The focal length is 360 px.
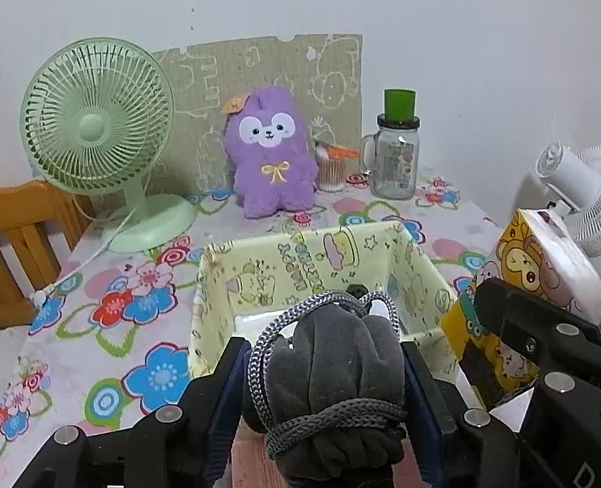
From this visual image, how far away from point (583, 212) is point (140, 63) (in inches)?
35.17

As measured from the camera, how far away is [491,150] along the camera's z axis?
73.9 cm

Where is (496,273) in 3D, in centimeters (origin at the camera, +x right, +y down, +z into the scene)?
(7.1, 1.0, 11.6)

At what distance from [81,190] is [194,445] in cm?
47.7

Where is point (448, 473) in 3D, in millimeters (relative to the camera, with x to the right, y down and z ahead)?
(31, 48, 59)

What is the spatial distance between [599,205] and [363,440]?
0.83 m

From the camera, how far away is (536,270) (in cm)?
9.8

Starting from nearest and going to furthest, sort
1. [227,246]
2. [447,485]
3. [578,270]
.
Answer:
[447,485], [578,270], [227,246]

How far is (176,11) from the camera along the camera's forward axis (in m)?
0.50

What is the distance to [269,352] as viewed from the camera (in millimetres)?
102

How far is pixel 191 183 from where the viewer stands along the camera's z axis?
26.52 inches

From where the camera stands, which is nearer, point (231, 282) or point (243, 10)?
point (231, 282)

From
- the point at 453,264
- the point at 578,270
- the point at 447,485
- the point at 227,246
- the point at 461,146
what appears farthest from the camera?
the point at 461,146

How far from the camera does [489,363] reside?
0.12 m

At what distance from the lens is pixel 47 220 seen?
63.1 centimetres

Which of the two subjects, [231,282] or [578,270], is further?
[231,282]

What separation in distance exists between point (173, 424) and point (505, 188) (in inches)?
36.64

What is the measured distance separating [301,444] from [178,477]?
0.112 ft

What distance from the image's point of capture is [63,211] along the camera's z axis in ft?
1.96

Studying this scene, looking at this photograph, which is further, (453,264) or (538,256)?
(453,264)

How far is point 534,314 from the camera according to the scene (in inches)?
3.55

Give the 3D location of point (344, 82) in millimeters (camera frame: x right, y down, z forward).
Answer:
(80, -302, 620)

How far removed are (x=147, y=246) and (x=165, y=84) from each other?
0.809ft
